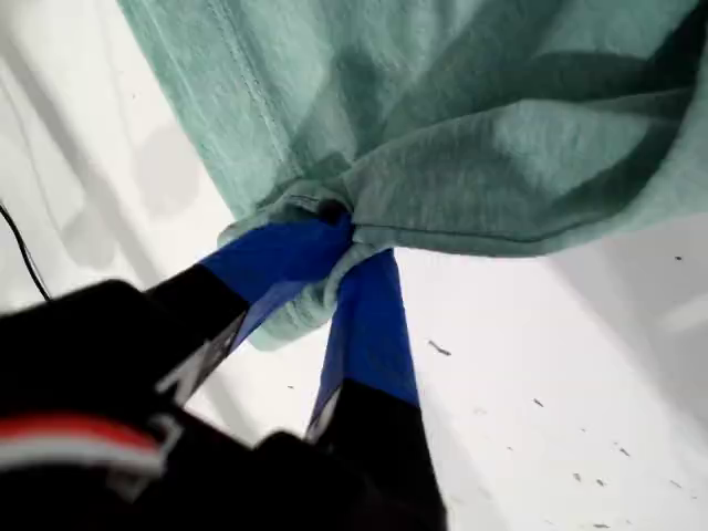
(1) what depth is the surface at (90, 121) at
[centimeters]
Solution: Depth: 31.5 cm.
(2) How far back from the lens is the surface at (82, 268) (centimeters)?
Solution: About 41.0 cm.
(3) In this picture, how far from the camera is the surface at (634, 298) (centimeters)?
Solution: 17.9 cm, roughly.
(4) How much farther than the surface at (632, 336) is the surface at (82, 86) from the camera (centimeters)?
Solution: Something like 11.8 cm.
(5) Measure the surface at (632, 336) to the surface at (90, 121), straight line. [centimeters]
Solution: Best guess: 29.7 cm.
